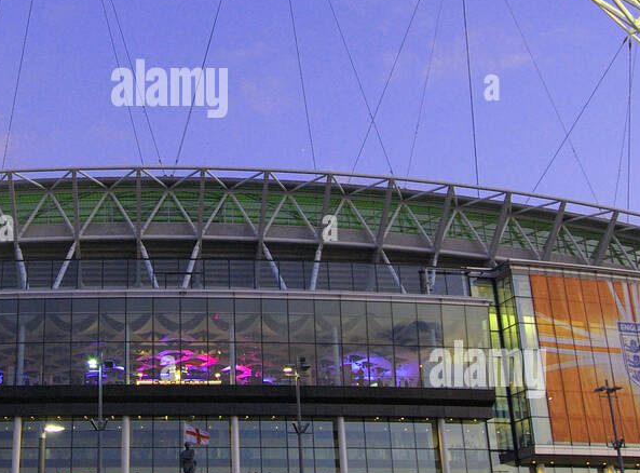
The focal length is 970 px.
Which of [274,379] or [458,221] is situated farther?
[458,221]

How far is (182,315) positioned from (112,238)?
11872mm

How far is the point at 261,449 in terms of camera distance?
61.3 meters

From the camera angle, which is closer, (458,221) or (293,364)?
(293,364)

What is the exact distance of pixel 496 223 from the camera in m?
78.2

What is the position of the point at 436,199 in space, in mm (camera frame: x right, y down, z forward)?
(8958, -3008, 78579)

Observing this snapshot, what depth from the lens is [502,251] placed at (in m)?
78.6

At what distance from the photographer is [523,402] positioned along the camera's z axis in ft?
213

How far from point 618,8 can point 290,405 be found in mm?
34359

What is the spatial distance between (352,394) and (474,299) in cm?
1163

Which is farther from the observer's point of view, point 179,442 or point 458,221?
point 458,221

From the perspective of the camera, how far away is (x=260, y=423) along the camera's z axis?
61.7m

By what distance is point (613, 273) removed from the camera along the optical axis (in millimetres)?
70142

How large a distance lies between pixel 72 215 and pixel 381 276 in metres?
23.6

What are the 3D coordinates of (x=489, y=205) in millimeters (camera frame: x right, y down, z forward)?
(13035, -2533, 79198)

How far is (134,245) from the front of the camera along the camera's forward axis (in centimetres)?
7266

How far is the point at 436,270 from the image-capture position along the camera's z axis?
70236 millimetres

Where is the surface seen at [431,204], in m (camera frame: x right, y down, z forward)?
(8.52, -2.58, 78.43)

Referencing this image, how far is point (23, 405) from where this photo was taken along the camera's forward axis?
59.0 m

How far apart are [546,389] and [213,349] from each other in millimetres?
21004

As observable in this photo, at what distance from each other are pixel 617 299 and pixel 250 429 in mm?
26483
